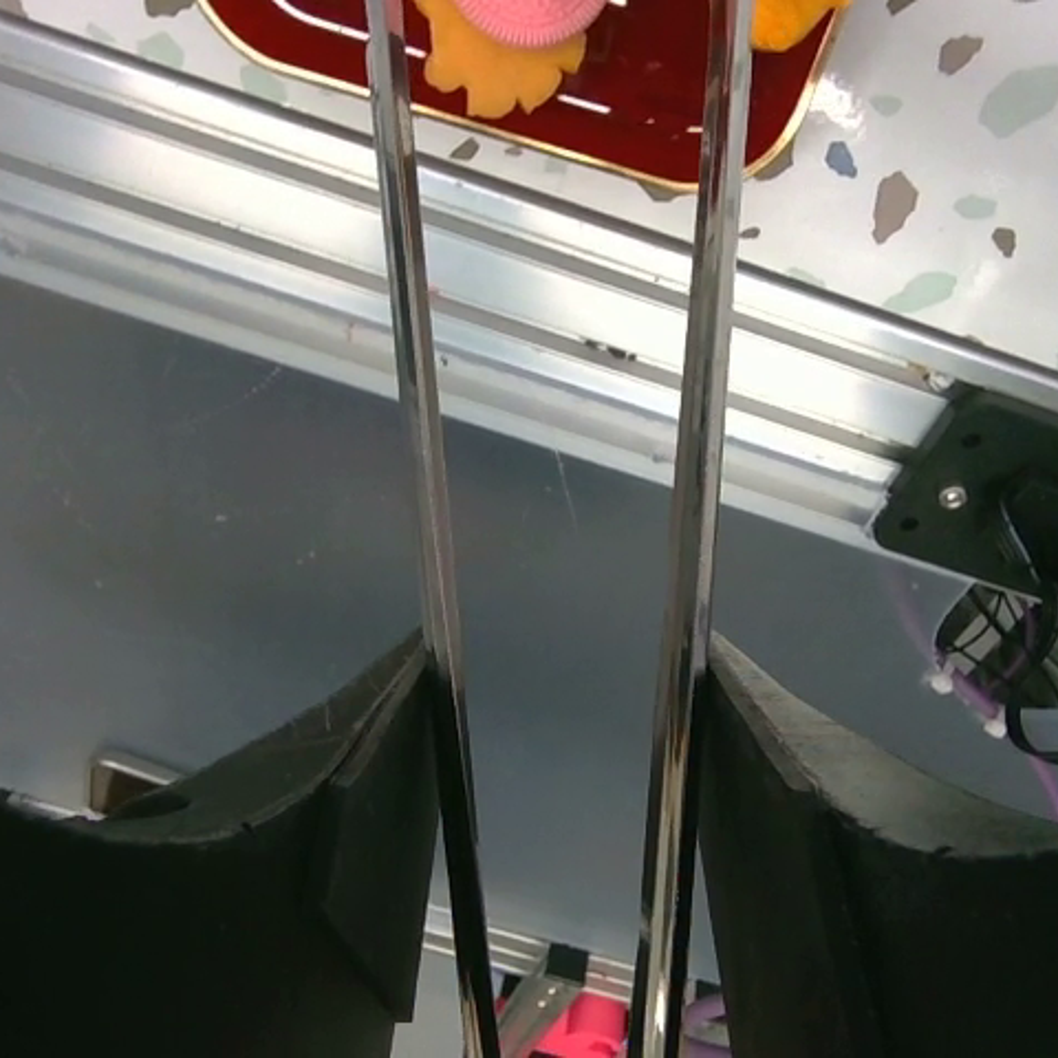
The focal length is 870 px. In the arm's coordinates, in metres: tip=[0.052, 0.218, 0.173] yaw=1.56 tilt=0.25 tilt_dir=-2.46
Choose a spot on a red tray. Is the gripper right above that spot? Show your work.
Red tray: pixel (629, 111)
Where the gripper would land: (656, 267)
Error right in the picture ≈ -0.009 m
Error up in the picture ≈ 0.049 m
Picture right, in the arm's axes = (cos(yaw), sin(yaw)) = (cos(1.56), sin(1.56)) = (0.011, 1.000)
Picture up, in the arm's axes = (-sin(yaw), cos(yaw)) = (-1.000, 0.011)
Move = error right × picture right + error up × picture up = -0.009 × (0.011, 1.000) + 0.049 × (-1.000, 0.011) = (-0.049, -0.008) m
Target = tip + move = (0.052, 0.218) + (-0.049, -0.008) = (0.003, 0.210) m
Distance to move = √((-0.049)² + (-0.008)²) = 0.050 m
Lined up (within 0.02 m)? 0.050 ≥ 0.02, so no
